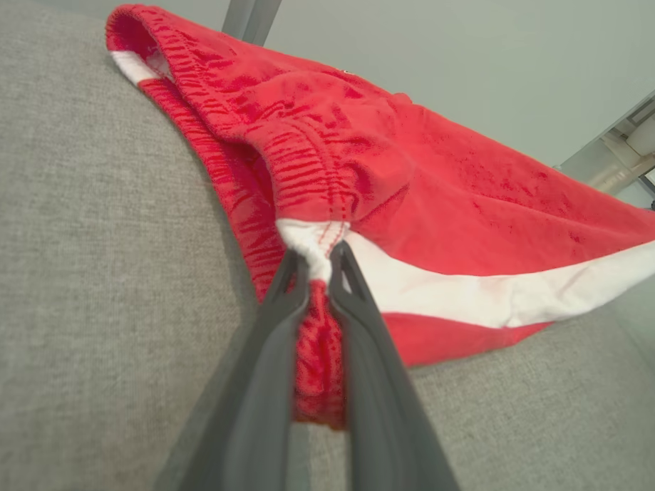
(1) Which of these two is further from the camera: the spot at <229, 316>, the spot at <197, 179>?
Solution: The spot at <197, 179>.
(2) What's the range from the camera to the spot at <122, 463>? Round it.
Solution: 8 cm.
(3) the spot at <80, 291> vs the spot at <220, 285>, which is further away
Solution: The spot at <220, 285>.
